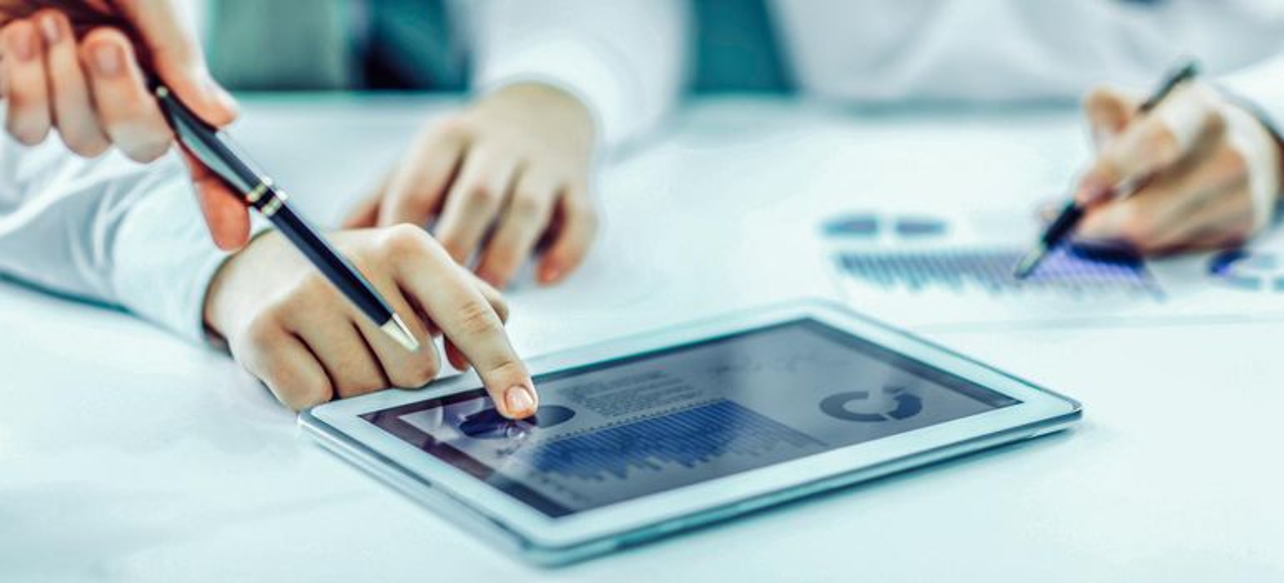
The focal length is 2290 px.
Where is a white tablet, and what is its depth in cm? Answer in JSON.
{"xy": [686, 430], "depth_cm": 84.5}
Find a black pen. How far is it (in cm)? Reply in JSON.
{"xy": [277, 214], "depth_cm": 89.1}
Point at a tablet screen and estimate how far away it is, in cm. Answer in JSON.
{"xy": [686, 415], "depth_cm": 86.3}
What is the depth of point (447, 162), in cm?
113.5
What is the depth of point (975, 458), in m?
0.84
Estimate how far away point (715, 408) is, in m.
0.87
